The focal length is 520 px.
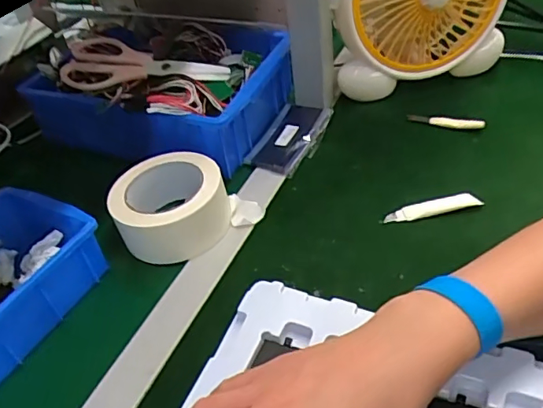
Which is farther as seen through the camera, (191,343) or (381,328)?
(191,343)

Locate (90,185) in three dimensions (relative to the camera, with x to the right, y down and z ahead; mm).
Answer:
(-249, -26, 716)

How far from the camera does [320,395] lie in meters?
0.276

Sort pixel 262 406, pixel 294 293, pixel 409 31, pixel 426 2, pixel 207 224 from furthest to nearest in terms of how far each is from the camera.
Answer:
pixel 409 31, pixel 426 2, pixel 207 224, pixel 294 293, pixel 262 406

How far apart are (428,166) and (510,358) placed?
0.248m

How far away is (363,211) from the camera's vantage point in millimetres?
522

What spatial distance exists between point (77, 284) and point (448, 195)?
0.359 m

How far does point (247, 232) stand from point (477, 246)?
0.713 ft

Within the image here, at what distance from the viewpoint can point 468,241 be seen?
482 millimetres

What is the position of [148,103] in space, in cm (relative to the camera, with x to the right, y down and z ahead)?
(-12.6, -10.3, 53.1)

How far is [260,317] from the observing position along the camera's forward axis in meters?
0.399

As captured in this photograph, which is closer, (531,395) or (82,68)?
(531,395)

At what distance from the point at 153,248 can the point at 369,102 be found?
331mm

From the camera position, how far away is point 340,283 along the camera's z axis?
1.512 feet

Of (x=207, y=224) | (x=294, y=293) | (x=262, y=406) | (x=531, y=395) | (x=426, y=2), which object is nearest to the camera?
(x=262, y=406)

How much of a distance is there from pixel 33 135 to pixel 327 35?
0.406 meters

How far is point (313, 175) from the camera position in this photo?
569 millimetres

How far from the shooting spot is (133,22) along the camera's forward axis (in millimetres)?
652

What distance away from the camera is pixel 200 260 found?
49.1 cm

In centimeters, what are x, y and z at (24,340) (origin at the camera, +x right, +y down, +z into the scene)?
(-20.7, 11.4, 43.4)

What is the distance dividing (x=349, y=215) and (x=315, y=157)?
96 mm

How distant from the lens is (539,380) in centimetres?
33.7
